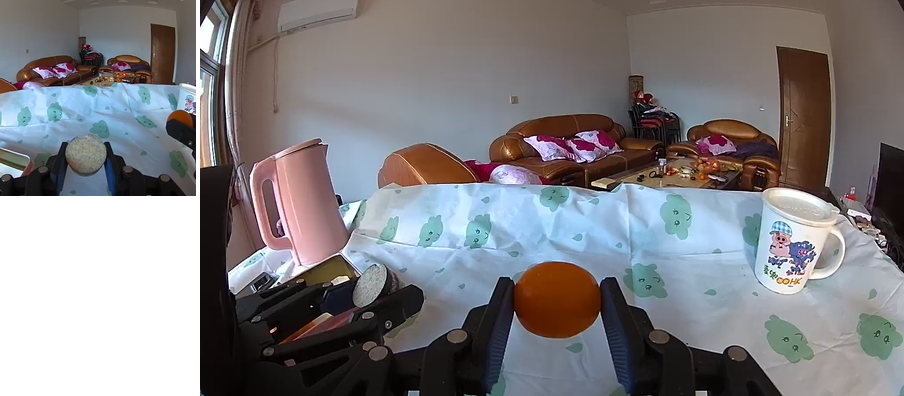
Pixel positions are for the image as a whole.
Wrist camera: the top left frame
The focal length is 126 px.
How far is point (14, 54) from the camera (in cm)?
213.0
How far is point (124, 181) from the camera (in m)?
0.07
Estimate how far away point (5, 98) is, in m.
0.34
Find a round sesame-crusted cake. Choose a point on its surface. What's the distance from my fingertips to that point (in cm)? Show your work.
Where the fingertips would meet: at (85, 146), depth ≈ 13.1 cm
Round sesame-crusted cake: at (85, 154), depth ≈ 9.5 cm
Forward = object depth − fingertip depth = 9.5 − 13.1 = -3.6 cm
Right of the fingertips ≈ 0.0 cm
Down from the fingertips ≈ -0.3 cm
Straight-line distance = √(forward² + right² + down²) = √((-3.6)² + 0.0² + (-0.3)²) = 3.6 cm
